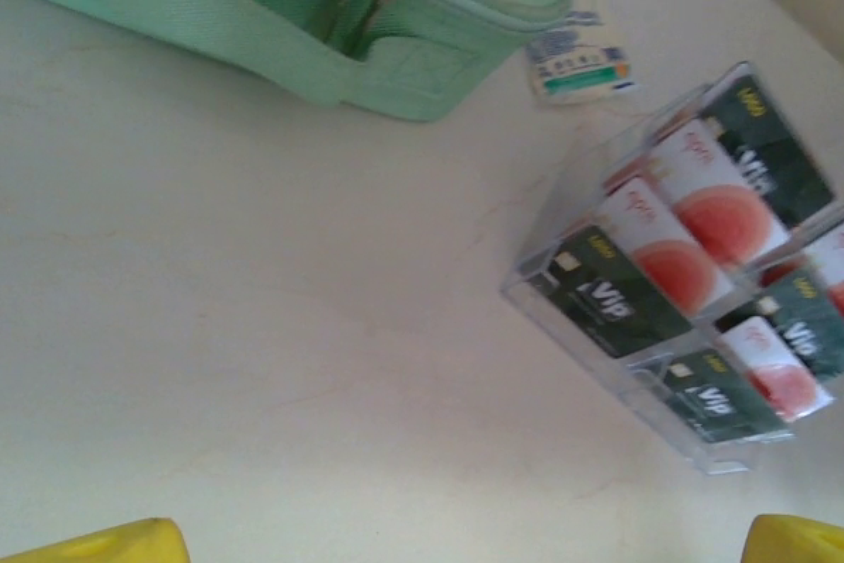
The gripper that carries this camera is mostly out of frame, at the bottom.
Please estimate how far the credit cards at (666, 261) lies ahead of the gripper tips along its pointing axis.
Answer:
8.1 inches
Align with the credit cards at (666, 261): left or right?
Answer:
Right
